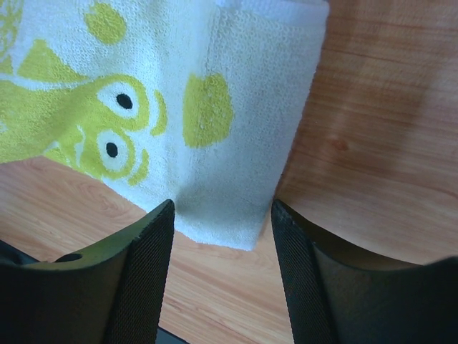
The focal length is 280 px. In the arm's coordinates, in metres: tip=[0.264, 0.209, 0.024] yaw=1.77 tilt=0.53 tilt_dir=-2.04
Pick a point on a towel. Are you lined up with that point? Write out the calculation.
Towel: pixel (172, 99)
Going straight down, the gripper lands at: (223, 208)
Gap right in the picture ≈ -0.023 m
Gap up in the picture ≈ 0.057 m
Picture right, in the arm's axes = (cos(yaw), sin(yaw)) = (cos(1.77), sin(1.77)) = (-0.198, 0.980)
Picture up, in the arm's axes = (-sin(yaw), cos(yaw)) = (-0.980, -0.198)
Move = gap right · picture right + gap up · picture up = -0.023 · (-0.198, 0.980) + 0.057 · (-0.980, -0.198) = (-0.051, -0.034) m
New position = tip + move = (0.264, 0.209) + (-0.051, -0.034) = (0.213, 0.175) m
Distance to move = √((-0.051)² + (-0.034)²) = 0.061 m
Lined up (within 0.02 m)? 0.061 ≥ 0.02, so no
